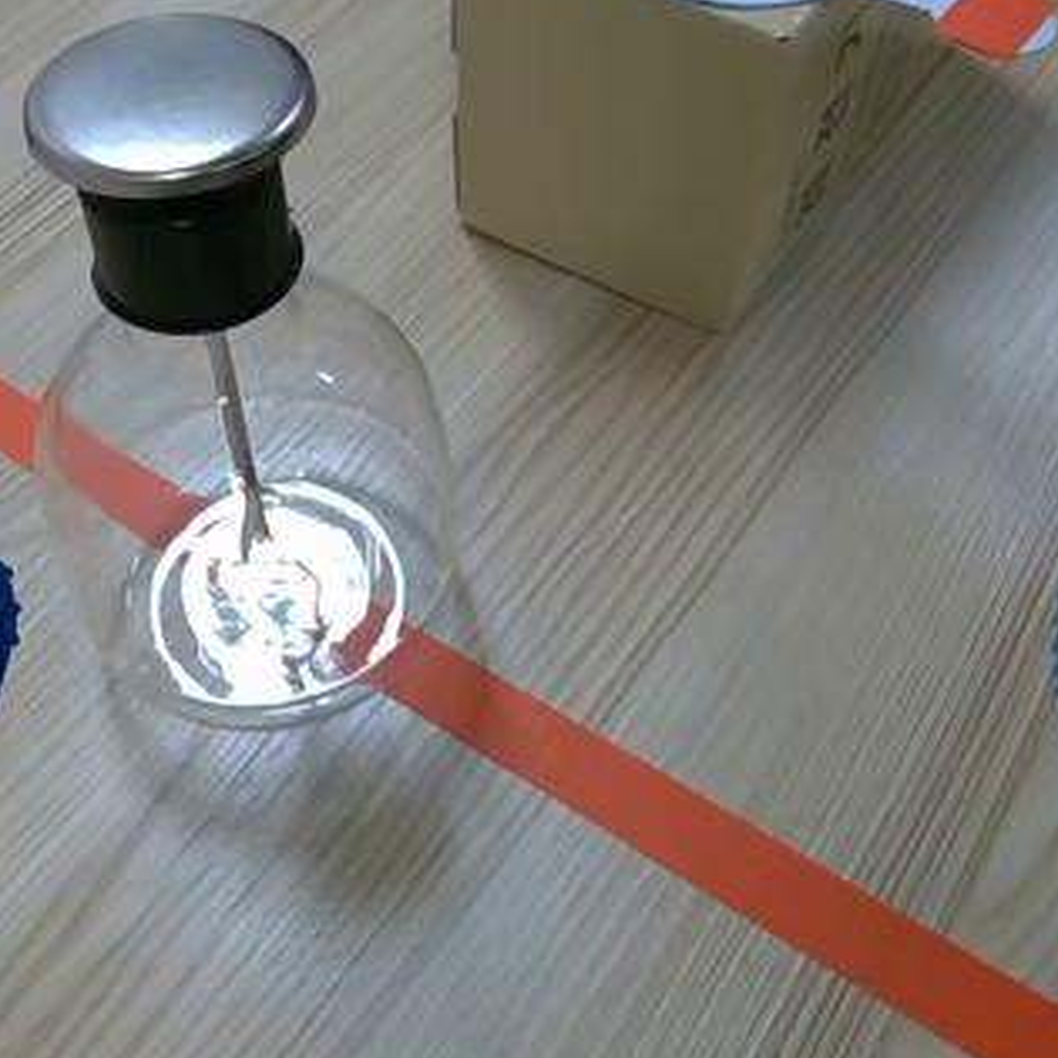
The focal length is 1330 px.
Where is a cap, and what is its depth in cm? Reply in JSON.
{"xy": [166, 119], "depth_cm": 21.7}
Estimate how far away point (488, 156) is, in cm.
39.7
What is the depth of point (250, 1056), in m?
0.278
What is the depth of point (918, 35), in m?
0.418
